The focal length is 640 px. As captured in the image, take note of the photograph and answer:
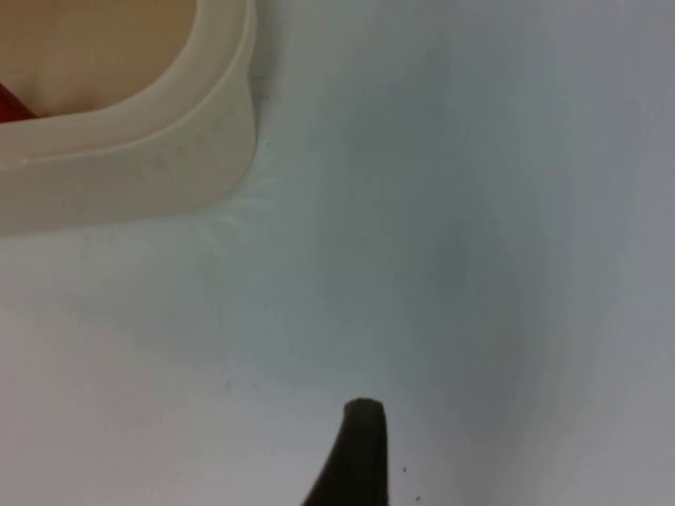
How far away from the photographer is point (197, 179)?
39.0cm

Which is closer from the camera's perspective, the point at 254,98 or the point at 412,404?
the point at 412,404

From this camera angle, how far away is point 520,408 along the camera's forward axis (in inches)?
14.77

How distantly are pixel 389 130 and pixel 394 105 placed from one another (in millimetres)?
18

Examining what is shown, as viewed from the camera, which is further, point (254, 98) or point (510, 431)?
point (254, 98)

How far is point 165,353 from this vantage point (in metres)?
0.391

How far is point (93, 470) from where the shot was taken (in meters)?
0.375

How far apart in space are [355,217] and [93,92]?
0.196 meters

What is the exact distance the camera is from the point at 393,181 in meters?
0.413

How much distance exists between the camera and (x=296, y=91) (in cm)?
43.2

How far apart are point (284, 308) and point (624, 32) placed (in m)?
0.292

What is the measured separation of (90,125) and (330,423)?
208 millimetres

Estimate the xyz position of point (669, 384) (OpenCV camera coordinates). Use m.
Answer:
(0.193, 0.065, 0.376)

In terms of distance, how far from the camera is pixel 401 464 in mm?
370

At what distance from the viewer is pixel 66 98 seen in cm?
43.3

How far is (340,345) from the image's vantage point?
0.388 metres

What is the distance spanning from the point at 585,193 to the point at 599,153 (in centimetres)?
2.9

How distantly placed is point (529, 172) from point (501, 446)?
17.1 cm

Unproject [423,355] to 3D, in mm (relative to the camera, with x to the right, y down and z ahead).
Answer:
(52, 51, 385)

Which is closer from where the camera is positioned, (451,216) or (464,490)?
(464,490)

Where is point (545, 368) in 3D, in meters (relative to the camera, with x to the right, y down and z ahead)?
(0.123, 0.057, 0.381)
